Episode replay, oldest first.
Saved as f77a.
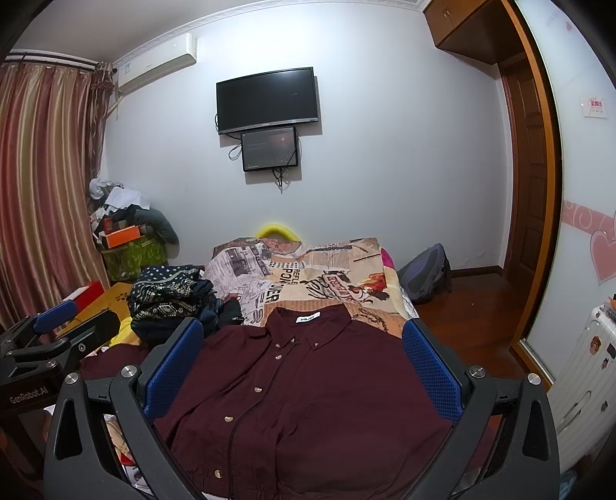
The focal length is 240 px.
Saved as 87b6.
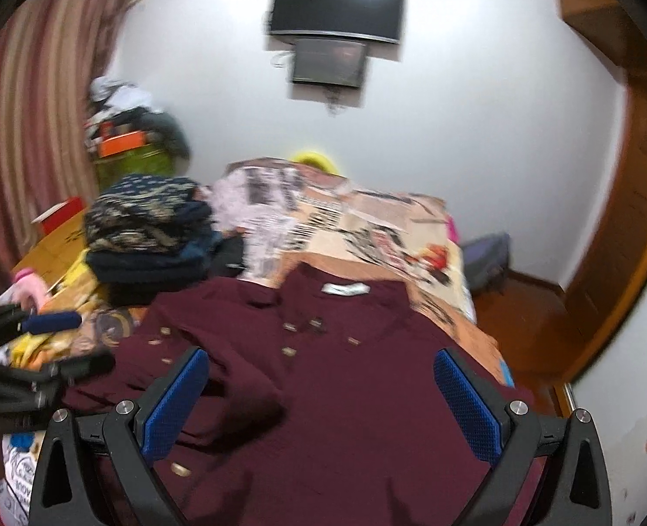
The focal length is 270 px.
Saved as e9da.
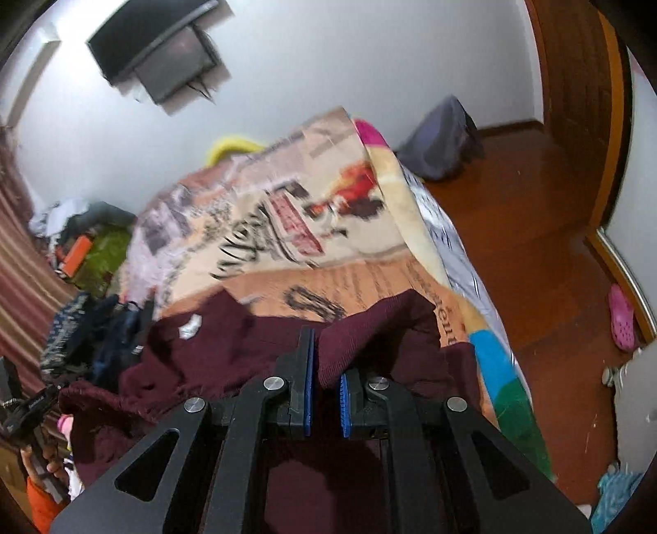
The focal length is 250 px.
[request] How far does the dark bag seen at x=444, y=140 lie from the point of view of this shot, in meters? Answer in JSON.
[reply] {"value_m": 0.99}
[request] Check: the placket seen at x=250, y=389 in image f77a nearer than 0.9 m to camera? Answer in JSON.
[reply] {"value": true}
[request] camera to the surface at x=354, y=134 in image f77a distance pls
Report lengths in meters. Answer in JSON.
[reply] {"value_m": 1.51}
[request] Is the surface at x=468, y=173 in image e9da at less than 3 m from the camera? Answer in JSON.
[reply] {"value": true}
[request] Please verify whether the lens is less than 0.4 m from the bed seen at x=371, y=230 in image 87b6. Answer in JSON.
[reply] {"value": false}
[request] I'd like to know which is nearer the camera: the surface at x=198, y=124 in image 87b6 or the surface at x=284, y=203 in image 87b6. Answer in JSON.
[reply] {"value": "surface at x=284, y=203 in image 87b6"}
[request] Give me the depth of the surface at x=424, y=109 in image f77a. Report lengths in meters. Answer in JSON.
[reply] {"value_m": 1.38}
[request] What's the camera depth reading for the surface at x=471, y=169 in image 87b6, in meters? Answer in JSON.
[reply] {"value_m": 1.37}
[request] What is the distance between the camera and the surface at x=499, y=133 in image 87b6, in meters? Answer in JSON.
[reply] {"value_m": 1.21}
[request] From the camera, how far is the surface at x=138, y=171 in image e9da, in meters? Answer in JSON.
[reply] {"value_m": 1.21}
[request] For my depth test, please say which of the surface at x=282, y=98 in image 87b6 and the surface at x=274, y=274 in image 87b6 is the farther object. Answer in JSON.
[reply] {"value": "surface at x=282, y=98 in image 87b6"}
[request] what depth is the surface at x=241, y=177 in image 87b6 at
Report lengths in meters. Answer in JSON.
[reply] {"value_m": 0.76}
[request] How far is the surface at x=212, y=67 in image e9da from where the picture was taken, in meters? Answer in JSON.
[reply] {"value_m": 0.88}
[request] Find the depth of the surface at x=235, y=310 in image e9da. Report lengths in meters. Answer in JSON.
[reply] {"value_m": 0.24}
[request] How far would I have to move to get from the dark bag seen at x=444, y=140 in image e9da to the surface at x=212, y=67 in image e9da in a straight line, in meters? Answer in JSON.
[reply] {"value_m": 1.21}
